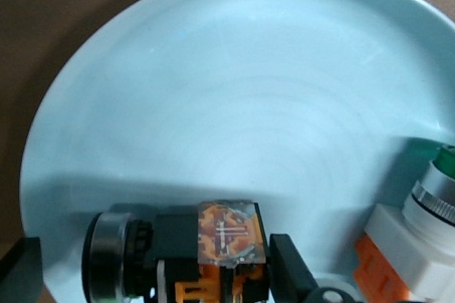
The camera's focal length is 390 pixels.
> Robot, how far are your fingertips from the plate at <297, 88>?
87 millimeters
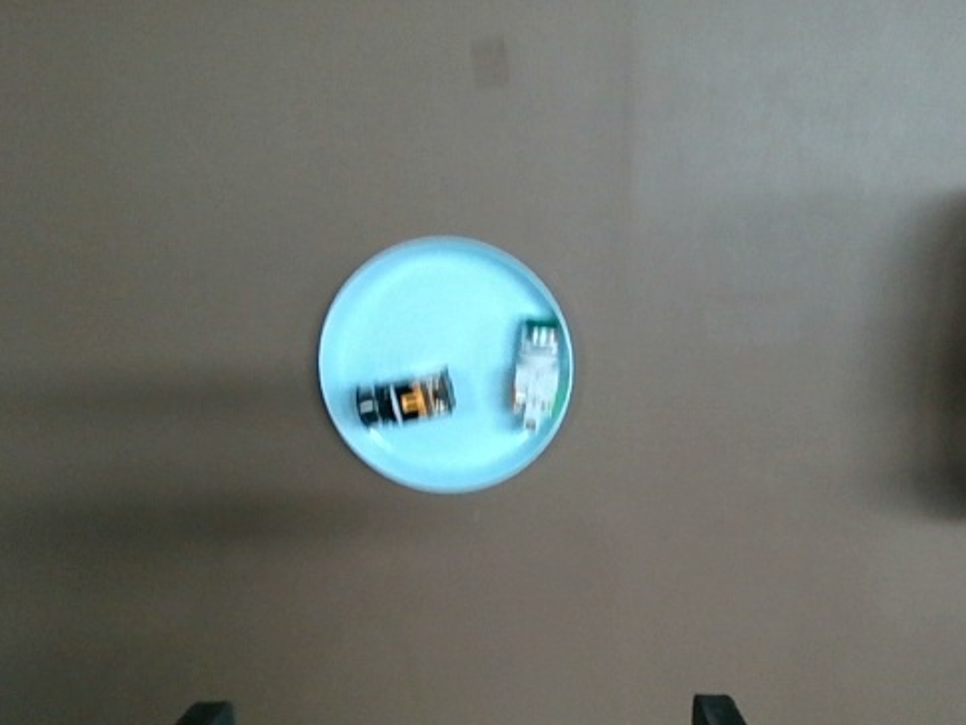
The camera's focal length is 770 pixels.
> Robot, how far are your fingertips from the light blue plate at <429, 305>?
433 millimeters
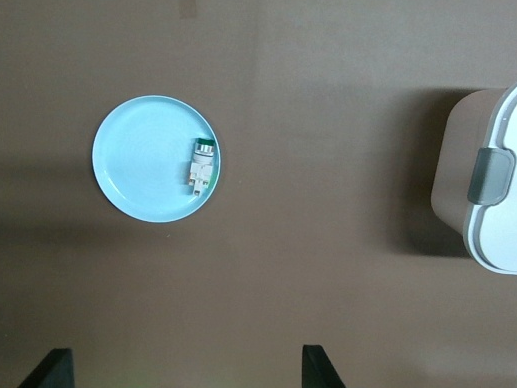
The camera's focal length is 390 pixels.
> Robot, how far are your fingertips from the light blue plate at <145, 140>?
443 millimeters
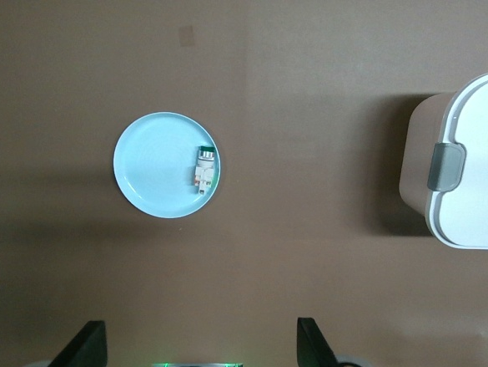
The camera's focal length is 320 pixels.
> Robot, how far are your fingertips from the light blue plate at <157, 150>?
445 millimeters
